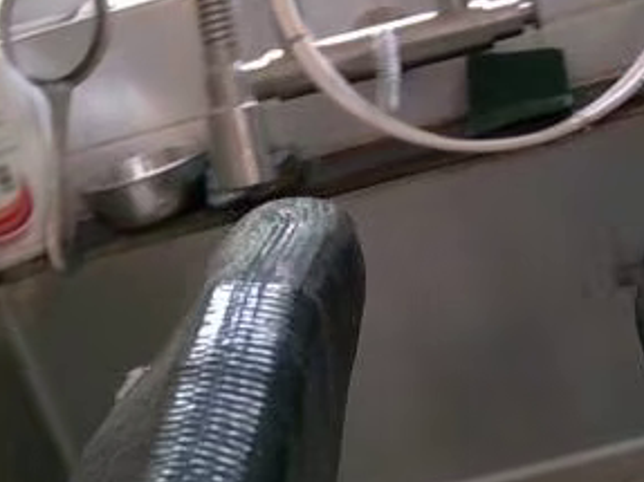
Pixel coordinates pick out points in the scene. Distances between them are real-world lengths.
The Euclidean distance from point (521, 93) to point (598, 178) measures 6.8 centimeters.
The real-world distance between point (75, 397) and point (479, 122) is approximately 29.7 centimeters.
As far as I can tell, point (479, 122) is 50.9 centimeters from the camera.
